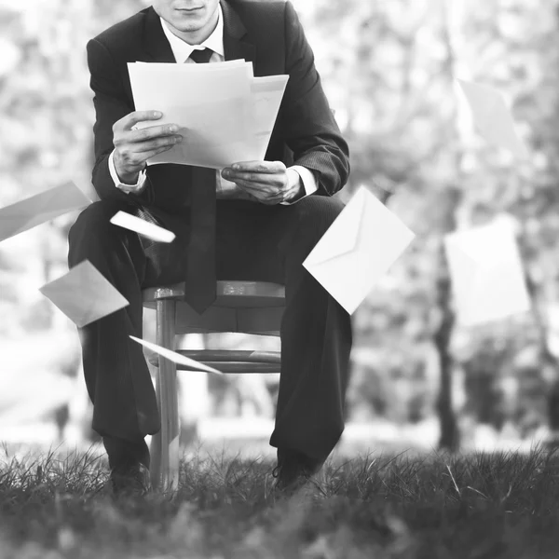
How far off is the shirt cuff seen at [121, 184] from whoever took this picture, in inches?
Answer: 94.4 inches
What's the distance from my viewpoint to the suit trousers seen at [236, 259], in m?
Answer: 2.493 meters
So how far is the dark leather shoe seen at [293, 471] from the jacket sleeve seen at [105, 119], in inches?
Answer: 32.1 inches
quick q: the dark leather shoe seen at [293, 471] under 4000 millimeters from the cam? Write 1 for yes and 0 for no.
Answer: 1
